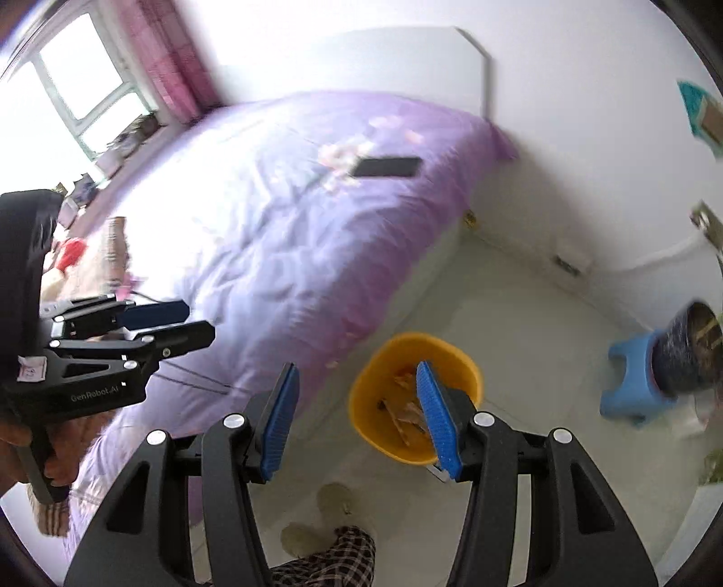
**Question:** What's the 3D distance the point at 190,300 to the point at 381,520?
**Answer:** The distance from the point at 190,300 to the point at 381,520 is 80.2 cm.

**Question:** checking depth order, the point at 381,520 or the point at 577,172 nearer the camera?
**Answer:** Between the point at 577,172 and the point at 381,520, the nearer to the camera turns out to be the point at 577,172.

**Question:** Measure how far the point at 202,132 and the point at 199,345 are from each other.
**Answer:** The point at 199,345 lies at a distance from the point at 202,132 of about 176.7 cm.

